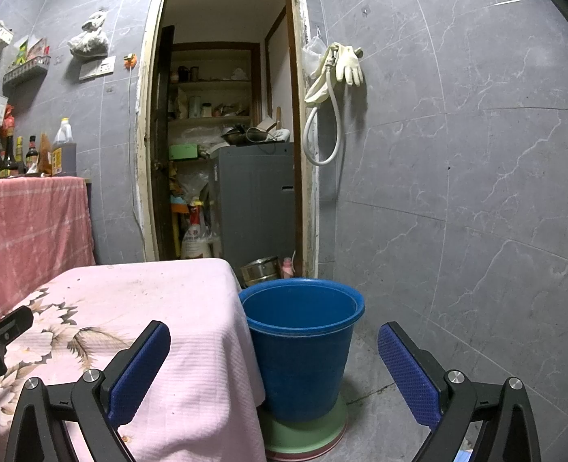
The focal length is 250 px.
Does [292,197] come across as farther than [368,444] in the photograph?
Yes

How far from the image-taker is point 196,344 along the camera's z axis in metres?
0.25

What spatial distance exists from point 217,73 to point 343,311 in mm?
2363

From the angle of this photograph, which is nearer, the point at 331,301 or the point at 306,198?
the point at 331,301

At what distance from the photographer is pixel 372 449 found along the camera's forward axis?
0.45 m

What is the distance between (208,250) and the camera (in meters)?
1.90

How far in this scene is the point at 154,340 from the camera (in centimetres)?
8.5

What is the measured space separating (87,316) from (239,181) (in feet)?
3.79

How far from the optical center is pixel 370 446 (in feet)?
1.52

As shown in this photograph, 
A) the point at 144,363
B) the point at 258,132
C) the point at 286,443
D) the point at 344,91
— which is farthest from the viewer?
the point at 258,132

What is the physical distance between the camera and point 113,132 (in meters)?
0.77

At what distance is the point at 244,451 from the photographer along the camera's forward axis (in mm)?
241

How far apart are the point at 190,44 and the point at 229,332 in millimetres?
2560

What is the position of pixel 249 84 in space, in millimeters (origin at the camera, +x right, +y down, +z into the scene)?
(-308, -1411, 2083)

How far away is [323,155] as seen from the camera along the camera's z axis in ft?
3.51

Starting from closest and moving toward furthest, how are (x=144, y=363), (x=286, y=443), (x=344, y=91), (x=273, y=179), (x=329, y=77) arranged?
(x=144, y=363) → (x=286, y=443) → (x=329, y=77) → (x=344, y=91) → (x=273, y=179)

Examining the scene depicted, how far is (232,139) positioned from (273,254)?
31.28 inches

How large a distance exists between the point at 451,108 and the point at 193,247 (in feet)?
5.96

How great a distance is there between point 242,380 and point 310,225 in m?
0.90

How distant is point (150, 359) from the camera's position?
79 mm

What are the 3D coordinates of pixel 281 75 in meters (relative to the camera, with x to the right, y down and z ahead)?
(-0.006, -1.231, 1.693)

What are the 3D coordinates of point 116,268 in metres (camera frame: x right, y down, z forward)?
(-0.397, 0.084, 0.490)

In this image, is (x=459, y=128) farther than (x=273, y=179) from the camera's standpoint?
No
